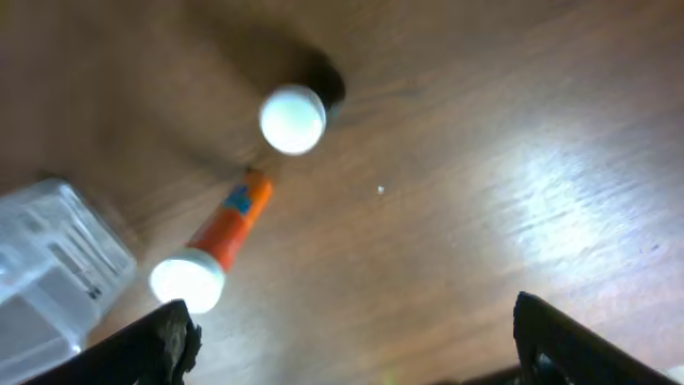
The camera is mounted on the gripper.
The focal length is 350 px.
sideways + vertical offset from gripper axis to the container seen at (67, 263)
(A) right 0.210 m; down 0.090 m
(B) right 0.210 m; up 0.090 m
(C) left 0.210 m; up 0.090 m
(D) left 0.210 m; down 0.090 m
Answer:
D
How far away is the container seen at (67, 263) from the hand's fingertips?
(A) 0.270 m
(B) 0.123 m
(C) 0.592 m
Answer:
A
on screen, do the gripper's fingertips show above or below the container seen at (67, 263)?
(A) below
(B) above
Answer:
A
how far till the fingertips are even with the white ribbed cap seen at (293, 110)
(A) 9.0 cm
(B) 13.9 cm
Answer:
A
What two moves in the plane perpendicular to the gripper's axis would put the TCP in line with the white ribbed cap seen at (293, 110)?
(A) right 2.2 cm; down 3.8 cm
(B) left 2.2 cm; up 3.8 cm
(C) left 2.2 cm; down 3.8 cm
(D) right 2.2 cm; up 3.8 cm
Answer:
B
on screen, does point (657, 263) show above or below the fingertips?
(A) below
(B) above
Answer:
B
